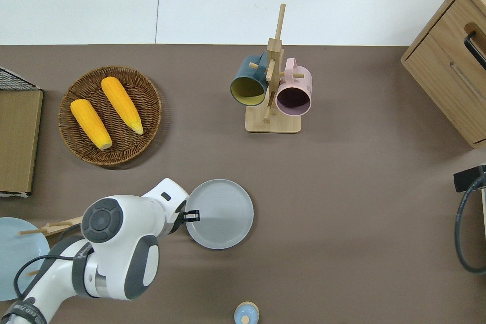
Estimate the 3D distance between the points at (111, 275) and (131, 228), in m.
0.08
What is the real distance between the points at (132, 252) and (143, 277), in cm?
4.6
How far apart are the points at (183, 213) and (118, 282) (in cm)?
23.8
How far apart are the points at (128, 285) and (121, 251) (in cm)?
5.7
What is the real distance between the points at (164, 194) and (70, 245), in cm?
17.6
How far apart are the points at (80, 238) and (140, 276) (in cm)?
14.4
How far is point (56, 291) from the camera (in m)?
0.51
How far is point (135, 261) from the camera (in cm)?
51.5
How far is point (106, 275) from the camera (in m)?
0.50
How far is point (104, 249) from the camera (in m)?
0.49
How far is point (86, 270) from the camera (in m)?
0.51
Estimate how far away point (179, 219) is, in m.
0.70
